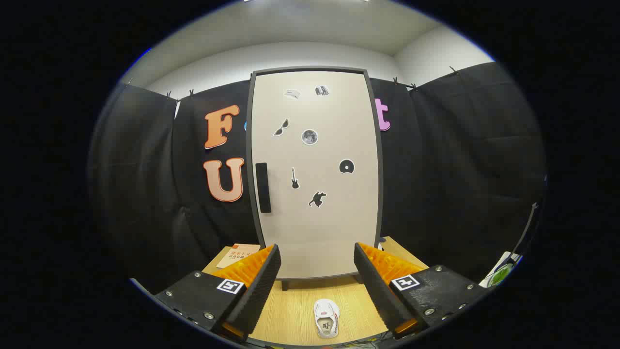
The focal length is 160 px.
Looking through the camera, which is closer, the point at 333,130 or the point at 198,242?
the point at 333,130

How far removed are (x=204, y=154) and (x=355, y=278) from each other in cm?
123.4

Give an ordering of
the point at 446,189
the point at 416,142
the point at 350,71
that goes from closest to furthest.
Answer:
1. the point at 350,71
2. the point at 446,189
3. the point at 416,142

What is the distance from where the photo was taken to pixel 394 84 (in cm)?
95.2

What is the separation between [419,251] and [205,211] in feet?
5.525

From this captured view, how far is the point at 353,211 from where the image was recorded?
0.428 m

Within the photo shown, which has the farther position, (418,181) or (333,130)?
(418,181)

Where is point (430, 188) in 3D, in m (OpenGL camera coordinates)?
(0.843, -0.062, -0.926)

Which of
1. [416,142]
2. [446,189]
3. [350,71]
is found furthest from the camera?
[416,142]

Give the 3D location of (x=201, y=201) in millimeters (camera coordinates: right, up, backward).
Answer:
(-810, -174, -933)

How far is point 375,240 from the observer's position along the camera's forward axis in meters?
0.445

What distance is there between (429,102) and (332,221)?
1.160 m

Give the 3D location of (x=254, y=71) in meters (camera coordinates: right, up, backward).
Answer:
(-0.192, 0.401, -0.365)

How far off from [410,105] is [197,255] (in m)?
2.179

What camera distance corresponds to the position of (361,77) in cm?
38.1

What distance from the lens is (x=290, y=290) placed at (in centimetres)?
49.2

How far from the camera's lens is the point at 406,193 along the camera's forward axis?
41.45 inches

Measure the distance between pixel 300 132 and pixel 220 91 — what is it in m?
1.038

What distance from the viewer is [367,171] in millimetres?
415

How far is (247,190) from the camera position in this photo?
0.939 m

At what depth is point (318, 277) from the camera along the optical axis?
1.500ft

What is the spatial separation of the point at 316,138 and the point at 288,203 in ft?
0.685

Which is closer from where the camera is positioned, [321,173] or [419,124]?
[321,173]
